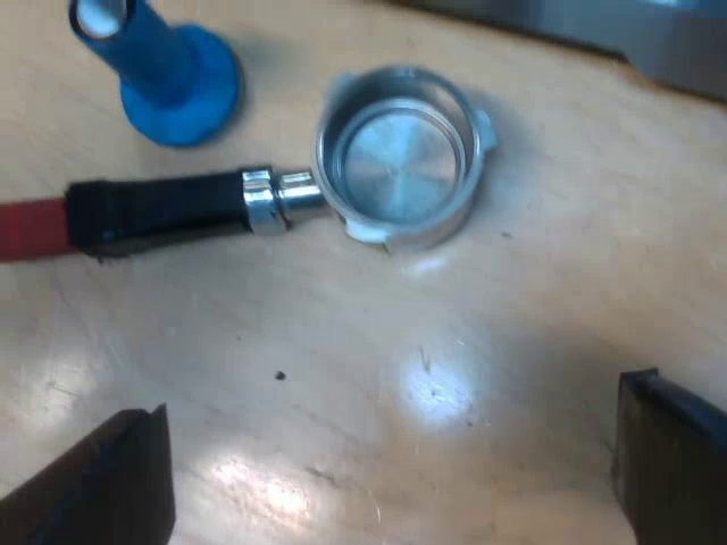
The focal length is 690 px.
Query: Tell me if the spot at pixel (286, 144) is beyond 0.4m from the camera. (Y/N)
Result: N
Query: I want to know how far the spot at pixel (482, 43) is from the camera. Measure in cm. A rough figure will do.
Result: 28
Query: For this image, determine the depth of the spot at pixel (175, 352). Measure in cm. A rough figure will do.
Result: 28
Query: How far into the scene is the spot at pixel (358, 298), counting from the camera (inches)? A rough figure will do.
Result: 11
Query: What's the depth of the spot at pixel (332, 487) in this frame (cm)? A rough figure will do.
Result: 26
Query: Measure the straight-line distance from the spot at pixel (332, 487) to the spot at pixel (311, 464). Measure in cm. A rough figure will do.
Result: 1
